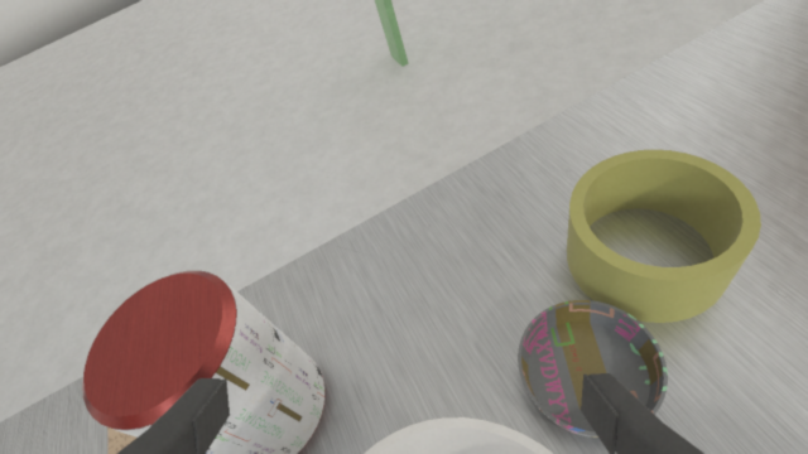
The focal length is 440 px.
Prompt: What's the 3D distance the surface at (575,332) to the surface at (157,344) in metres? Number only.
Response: 0.22

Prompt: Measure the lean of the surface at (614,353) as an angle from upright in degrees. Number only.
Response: 90

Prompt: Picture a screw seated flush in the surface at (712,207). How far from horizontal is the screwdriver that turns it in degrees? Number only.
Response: 0

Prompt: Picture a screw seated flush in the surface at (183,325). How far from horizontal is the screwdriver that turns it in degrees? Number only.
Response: 90

